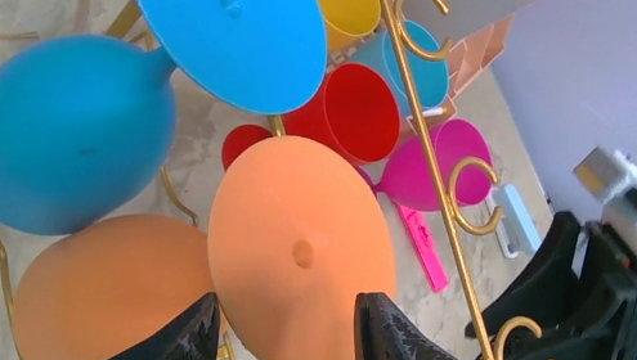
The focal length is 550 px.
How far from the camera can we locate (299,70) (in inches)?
7.20

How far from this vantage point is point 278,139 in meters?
0.170

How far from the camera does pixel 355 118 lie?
474mm

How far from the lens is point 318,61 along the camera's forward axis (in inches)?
7.46

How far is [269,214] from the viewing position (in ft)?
0.535

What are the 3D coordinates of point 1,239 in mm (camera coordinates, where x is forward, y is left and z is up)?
(420, 241, -46)

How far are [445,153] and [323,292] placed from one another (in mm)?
418

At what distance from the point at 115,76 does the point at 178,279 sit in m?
0.082

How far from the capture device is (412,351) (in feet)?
0.329

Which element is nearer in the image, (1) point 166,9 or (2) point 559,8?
(1) point 166,9

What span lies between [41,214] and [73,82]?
58 millimetres

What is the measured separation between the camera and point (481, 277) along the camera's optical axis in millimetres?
752

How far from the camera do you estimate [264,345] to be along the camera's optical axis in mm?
149

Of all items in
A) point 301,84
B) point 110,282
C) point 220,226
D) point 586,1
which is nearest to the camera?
point 220,226

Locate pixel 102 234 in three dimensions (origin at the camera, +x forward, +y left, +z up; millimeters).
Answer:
(229, 89, -23)

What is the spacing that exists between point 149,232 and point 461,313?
0.572 m

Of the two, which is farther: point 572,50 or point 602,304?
point 572,50

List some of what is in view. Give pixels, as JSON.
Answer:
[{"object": "wine glass rack", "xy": [435, 172]}]
